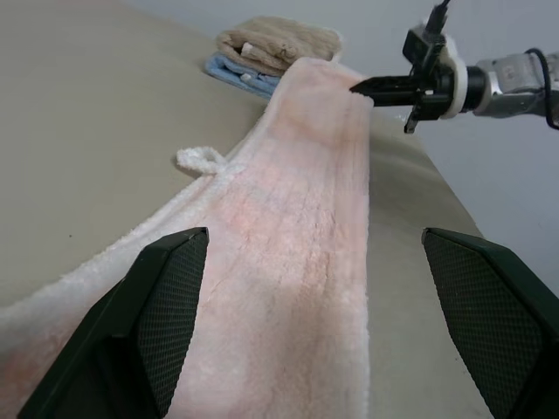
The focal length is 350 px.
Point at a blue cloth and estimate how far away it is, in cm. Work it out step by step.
Position in the image: (220, 67)
Edges: (237, 86), (244, 66)
Size in pixels = sqrt((244 - 237)^2 + (86 - 66)^2) = 21 px
Real size: about 2.6 cm
Distance = focal length * real size / size in pixels = 350 * 2.6 / 21 = 43.3 cm
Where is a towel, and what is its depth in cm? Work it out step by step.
Position in the image: (266, 44)
Edges: (218, 34), (338, 58)
Size in pixels = sqrt((338 - 218)^2 + (58 - 34)^2) = 122 px
Real size: about 15.2 cm
Distance = focal length * real size / size in pixels = 350 * 15.2 / 122 = 43.6 cm
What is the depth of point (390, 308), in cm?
17.0
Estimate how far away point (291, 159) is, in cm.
26.1
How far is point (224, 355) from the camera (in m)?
0.119
